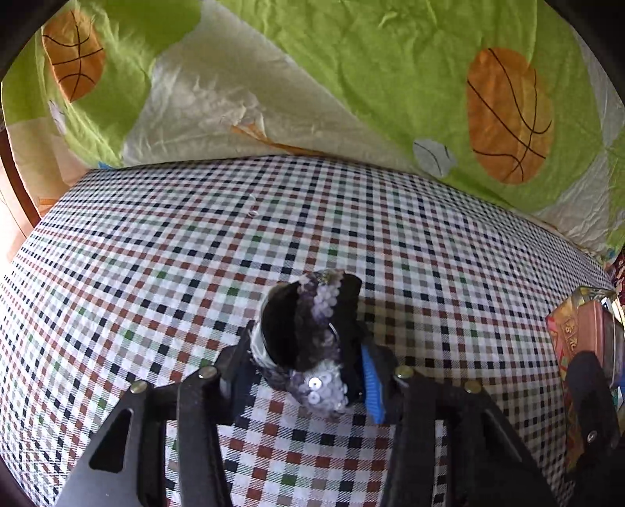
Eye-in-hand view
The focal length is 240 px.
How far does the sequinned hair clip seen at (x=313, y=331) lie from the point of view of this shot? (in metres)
Approximately 0.099 metres.
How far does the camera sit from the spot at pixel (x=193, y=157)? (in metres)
That's 0.233 metres.
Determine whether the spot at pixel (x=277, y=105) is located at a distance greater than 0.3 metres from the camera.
No.
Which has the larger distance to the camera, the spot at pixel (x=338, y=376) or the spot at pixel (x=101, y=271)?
The spot at pixel (x=101, y=271) is the more distant one.
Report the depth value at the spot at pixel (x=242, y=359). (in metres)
Approximately 0.084 metres.
